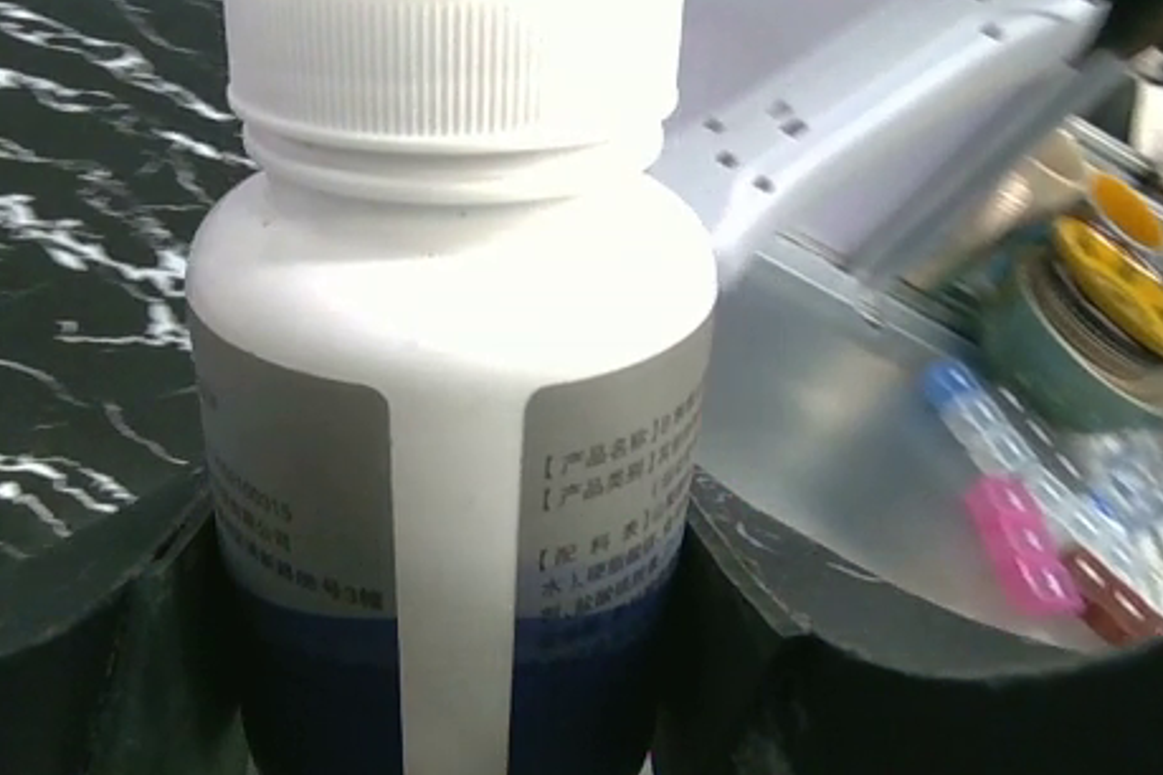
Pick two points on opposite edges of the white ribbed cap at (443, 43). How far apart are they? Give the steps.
Real span ≈ 3.6 cm
Endpoints: (229, 43), (680, 43)
Span in pixels = 680 − 229 = 451 px
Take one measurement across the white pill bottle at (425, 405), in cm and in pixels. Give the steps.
Real span ≈ 4.4 cm
Endpoints: (203, 405), (698, 405)
Span in pixels = 698 − 203 = 495 px
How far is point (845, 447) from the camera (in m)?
0.621
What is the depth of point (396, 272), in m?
0.077
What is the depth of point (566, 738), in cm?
9.7
